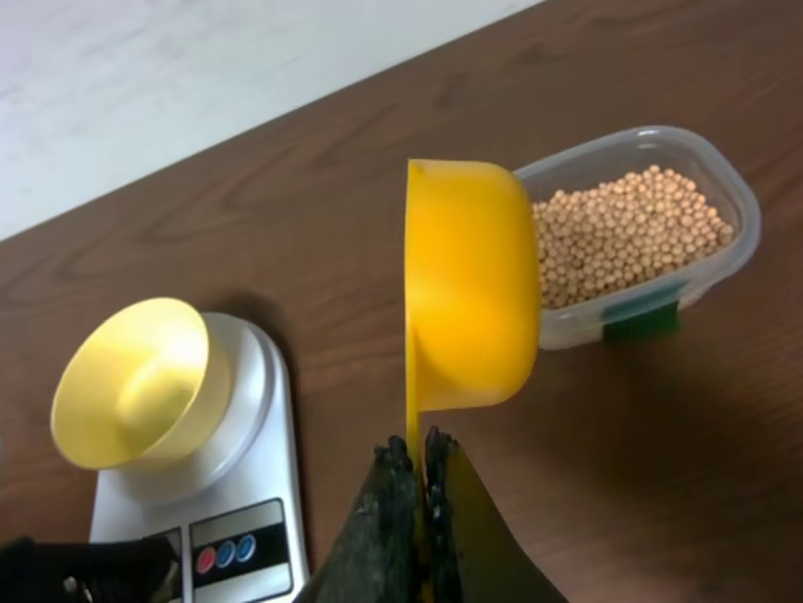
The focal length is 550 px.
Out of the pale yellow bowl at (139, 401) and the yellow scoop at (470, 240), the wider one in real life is the pale yellow bowl.
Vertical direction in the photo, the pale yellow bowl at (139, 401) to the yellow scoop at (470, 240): up.
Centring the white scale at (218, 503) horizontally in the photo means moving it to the right.
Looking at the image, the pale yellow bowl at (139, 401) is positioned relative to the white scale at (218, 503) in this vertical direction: up.
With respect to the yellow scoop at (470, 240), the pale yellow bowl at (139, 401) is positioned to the left in the frame.
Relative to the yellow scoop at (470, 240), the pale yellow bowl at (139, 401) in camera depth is farther.
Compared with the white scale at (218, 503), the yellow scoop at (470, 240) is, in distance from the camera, closer.
